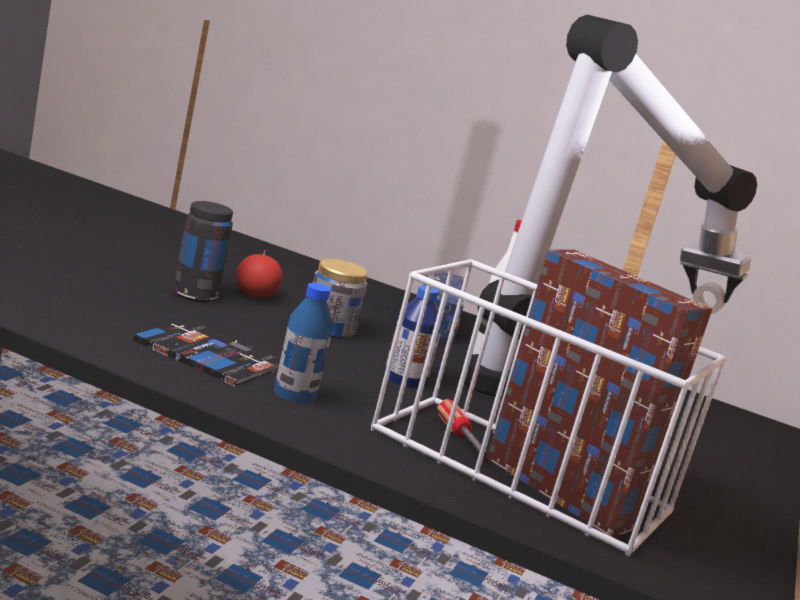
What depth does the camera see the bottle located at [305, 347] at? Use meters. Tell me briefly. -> Somewhere near 1.35 m.
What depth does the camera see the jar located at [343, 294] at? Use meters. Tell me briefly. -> Somewhere near 1.61 m.
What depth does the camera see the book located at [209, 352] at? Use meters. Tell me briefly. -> Somewhere near 1.44 m.
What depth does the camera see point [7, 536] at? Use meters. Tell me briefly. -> Somewhere near 2.55 m.
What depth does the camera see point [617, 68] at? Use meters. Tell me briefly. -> Somewhere near 1.46 m.
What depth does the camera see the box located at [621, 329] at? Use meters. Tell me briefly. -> Somewhere near 1.20 m.
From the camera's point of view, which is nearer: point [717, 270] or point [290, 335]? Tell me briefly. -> Point [290, 335] is closer to the camera.
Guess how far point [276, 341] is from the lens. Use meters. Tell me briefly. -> 1.57 m.
